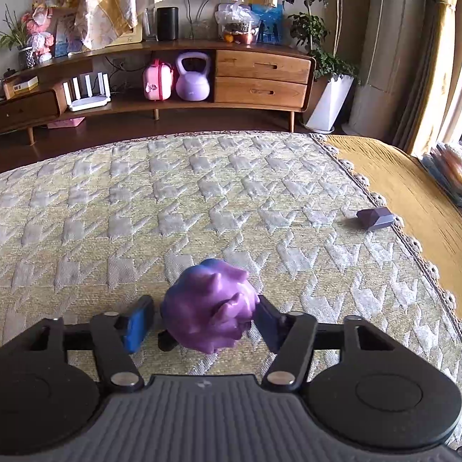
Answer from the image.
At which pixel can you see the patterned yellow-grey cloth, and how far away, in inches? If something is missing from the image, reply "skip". (100, 220), 8.7 inches
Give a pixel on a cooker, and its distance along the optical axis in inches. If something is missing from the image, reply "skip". skip
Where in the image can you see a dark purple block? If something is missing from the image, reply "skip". (375, 218)
